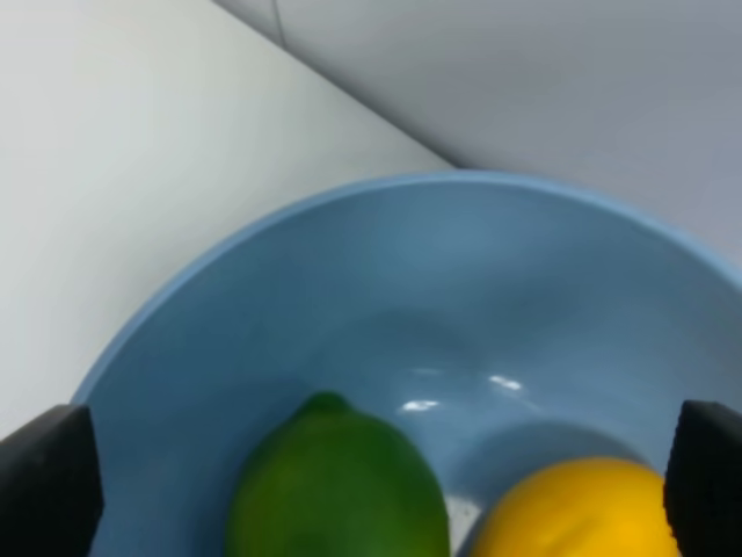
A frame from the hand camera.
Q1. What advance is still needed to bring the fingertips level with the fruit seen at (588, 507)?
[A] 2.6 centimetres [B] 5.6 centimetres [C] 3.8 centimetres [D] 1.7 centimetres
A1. C

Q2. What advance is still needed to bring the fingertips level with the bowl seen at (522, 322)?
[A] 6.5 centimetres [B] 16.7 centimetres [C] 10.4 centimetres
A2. C

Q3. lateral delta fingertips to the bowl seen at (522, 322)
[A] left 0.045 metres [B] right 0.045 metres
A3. B

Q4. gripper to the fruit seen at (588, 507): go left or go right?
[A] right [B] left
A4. A

